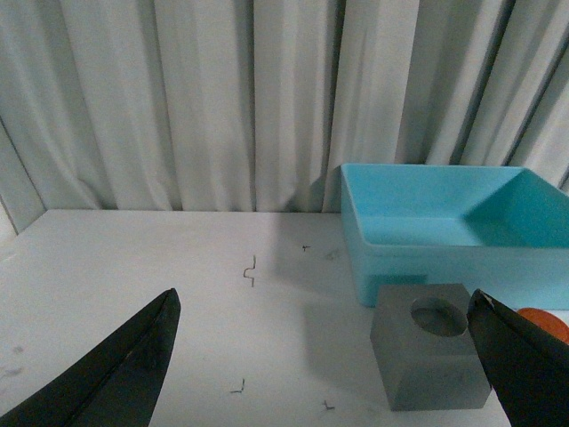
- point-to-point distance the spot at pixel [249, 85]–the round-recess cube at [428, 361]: 43.4 cm
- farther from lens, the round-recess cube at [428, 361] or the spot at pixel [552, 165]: The spot at pixel [552, 165]
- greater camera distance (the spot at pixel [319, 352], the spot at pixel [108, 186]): The spot at pixel [108, 186]
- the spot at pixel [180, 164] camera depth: 59.4 cm
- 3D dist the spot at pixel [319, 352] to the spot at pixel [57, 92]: 53.2 cm
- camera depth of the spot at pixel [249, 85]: 53.3 cm
